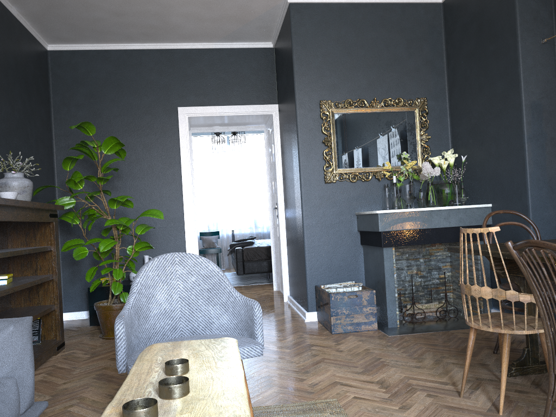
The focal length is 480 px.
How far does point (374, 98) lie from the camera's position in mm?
4506

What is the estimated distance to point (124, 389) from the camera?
1188 millimetres

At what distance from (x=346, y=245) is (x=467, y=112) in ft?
5.29

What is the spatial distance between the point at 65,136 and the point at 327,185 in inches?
116

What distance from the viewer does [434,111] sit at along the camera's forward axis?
4.63 meters

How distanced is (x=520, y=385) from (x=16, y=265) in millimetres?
3670

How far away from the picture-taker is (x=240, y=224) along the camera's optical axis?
10.0m

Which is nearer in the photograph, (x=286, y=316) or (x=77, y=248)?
(x=77, y=248)

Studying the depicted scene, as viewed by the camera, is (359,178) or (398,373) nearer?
(398,373)

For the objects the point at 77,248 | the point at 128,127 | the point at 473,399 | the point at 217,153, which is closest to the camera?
the point at 473,399

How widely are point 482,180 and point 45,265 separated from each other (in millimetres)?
3723

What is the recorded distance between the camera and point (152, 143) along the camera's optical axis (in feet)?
17.7

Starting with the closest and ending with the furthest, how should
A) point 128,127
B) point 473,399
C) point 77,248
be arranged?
point 473,399
point 77,248
point 128,127

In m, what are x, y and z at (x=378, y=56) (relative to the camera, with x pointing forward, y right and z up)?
(4.56, 0.95, 1.51)

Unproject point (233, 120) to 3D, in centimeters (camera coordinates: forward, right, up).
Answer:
(607, -56, 120)

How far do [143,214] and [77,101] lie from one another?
2.03 meters

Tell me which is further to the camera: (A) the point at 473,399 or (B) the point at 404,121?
(B) the point at 404,121

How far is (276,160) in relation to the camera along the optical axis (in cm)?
556

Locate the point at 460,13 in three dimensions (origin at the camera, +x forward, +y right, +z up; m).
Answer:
(4.35, 1.65, 1.83)

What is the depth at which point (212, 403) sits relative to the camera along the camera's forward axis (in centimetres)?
106

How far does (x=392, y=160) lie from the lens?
14.9ft

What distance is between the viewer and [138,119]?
17.6ft

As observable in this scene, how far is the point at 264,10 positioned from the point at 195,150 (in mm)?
5525
